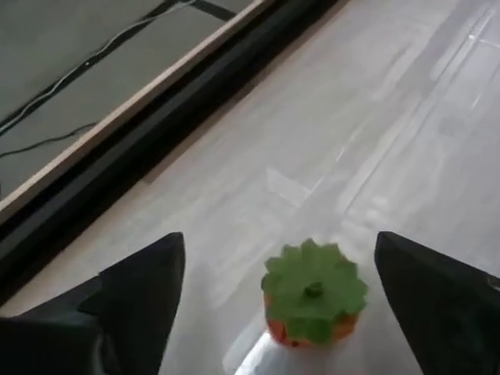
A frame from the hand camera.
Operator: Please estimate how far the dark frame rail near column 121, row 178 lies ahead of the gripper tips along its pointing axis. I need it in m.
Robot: 0.05
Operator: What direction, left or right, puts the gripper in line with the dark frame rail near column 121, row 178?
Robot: left
